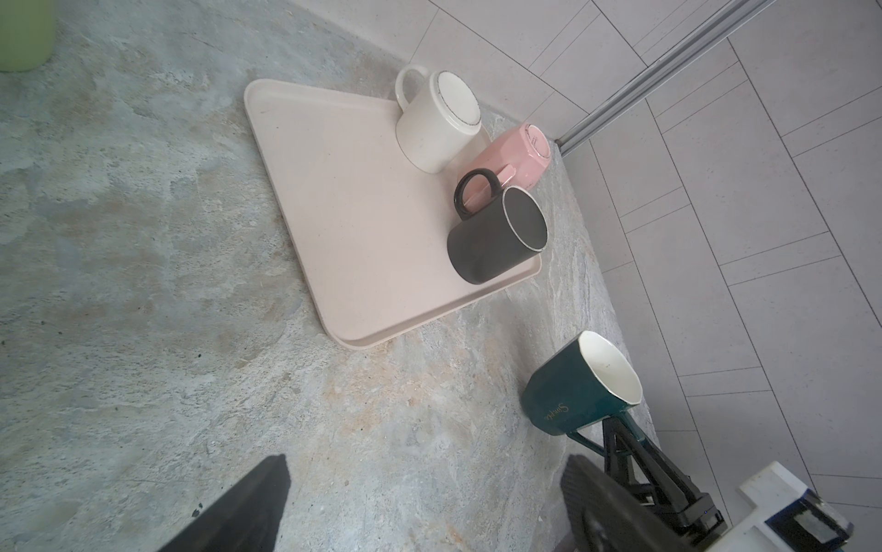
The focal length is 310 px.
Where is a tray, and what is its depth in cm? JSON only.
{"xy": [369, 213], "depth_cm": 34.1}
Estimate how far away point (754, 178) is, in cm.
52.9
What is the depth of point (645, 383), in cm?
65.6
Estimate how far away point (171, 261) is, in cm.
22.7
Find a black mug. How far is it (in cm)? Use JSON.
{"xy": [500, 234], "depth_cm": 33.6}
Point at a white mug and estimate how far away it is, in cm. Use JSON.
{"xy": [439, 123], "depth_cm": 35.9}
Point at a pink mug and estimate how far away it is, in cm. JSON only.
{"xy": [516, 156], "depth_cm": 38.1}
